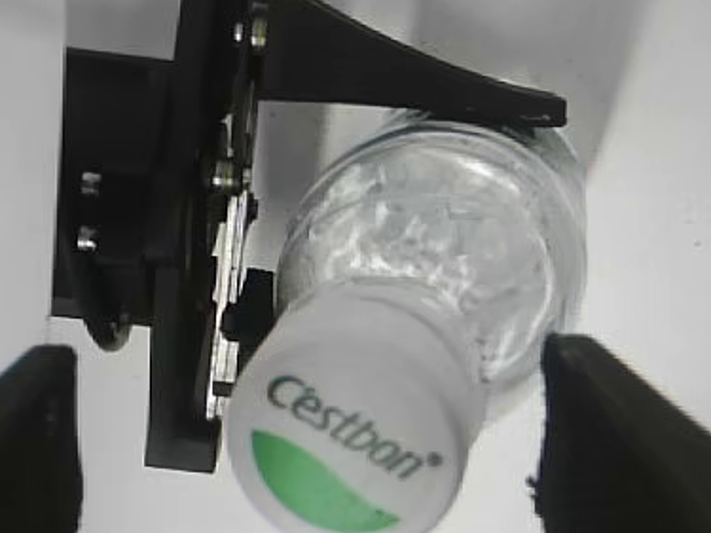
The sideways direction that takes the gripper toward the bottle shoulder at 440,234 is right.
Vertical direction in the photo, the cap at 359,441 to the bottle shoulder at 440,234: up.
